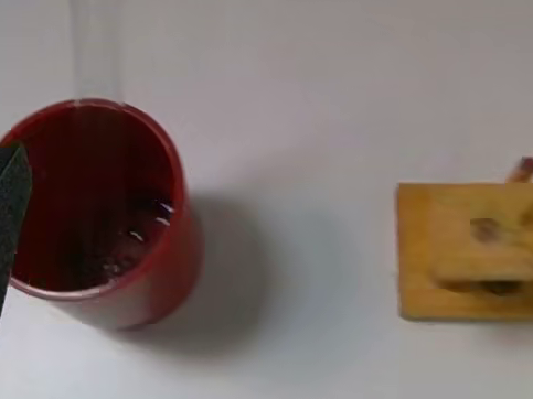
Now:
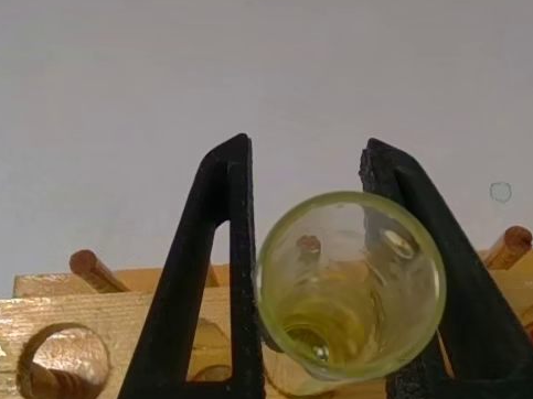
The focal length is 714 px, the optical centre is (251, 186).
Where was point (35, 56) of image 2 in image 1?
[370, 14]
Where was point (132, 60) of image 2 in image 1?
[452, 22]
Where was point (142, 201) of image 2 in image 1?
[474, 134]
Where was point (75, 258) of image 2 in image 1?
[524, 163]
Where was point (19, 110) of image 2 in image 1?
[362, 57]
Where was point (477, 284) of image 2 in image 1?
on the gripper
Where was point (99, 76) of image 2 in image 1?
[426, 34]
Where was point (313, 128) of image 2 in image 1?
out of view
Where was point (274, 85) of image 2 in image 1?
out of view
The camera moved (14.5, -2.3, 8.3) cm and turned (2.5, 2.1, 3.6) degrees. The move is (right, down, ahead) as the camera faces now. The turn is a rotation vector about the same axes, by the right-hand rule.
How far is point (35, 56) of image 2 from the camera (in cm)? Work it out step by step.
Match in image 1: (370, 14)
Lens distortion: small
Corrected for the turn = (370, 14) rotated by (-2.5, -2.1, -3.6) degrees = (332, 41)
Shift in x = 332 - 35 = 297 px
Pixels from centre = 332 - 251 = 81 px
Depth = (focal length × move right - pixels from centre × move ahead) / shift = (714 × 14.5 - 81 × 8.3) / 297 = (10353 - 672.3) / 297 = 9680.7 / 297 = 32.6 cm
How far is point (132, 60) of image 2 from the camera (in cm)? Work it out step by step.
Match in image 1: (452, 22)
Lens distortion: small
Corrected for the turn = (452, 22) rotated by (-2.5, -2.1, -3.6) degrees = (413, 45)
Shift in x = 413 - 132 = 281 px
Pixels from centre = 413 - 251 = 162 px
Depth = (focal length × move right - pixels from centre × move ahead) / shift = (714 × 14.5 - 162 × 8.3) / 281 = (10353 - 1344.6) / 281 = 9008.4 / 281 = 32.1 cm
